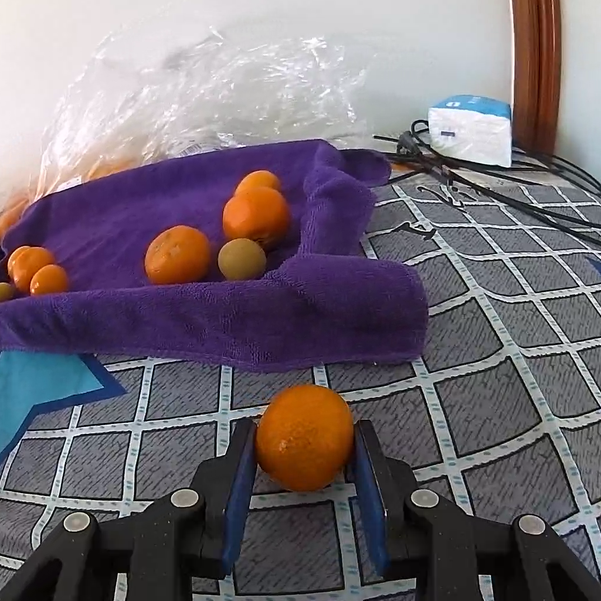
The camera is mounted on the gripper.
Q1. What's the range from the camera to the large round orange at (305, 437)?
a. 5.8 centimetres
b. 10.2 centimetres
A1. b

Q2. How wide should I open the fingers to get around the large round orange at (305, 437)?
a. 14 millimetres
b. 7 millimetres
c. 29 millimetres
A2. c

